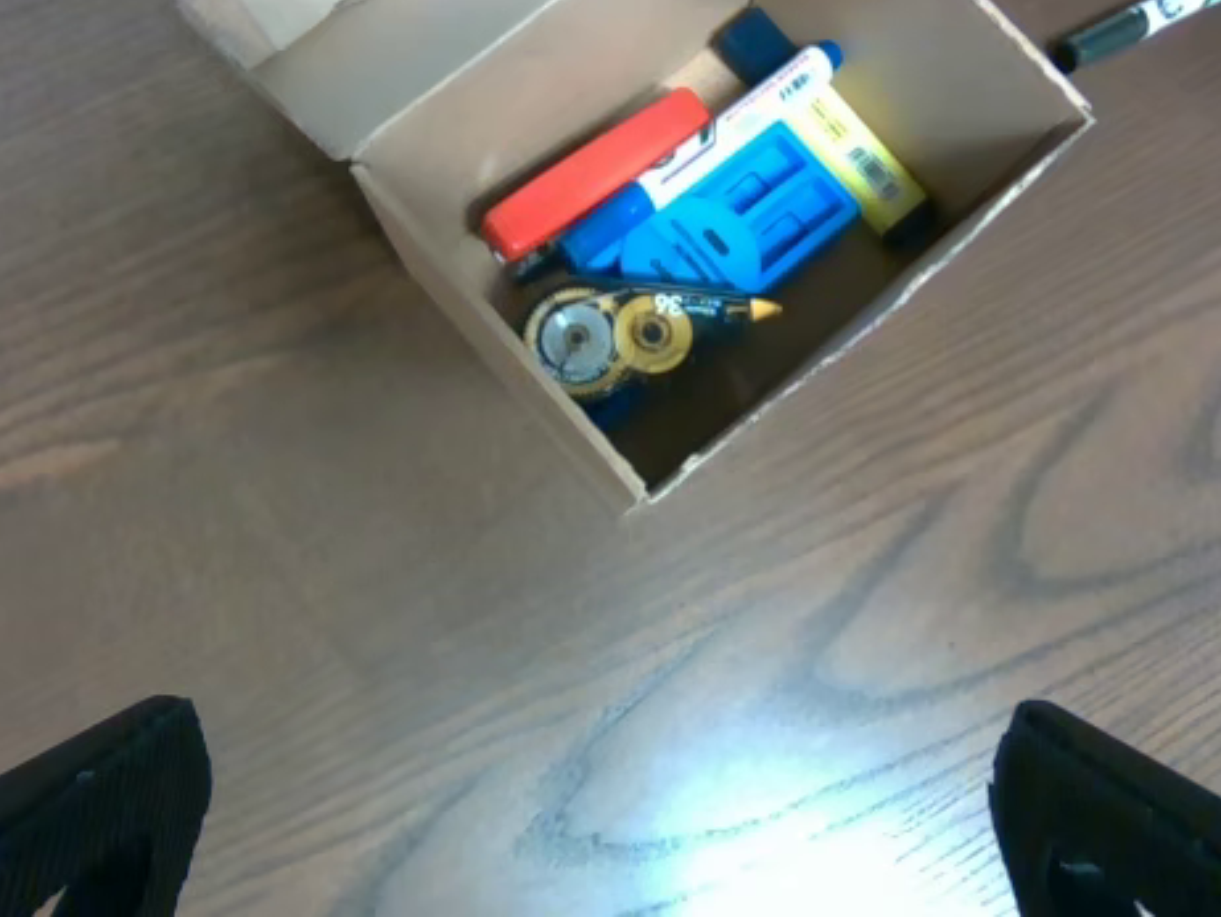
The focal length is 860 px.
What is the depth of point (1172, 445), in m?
0.356
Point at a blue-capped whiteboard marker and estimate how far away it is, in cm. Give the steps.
Position in the image: (788, 88)
Opposite edges: (565, 261), (839, 49)
Apparent size = sqrt((839 - 565)**2 + (261 - 49)**2) = 346 px
True size ~ 14.1 cm
Depth = focal length * true size / apparent size = 860 * 14.1 / 346 = 35.0 cm
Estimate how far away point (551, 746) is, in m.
0.331
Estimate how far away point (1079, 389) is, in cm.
35.9
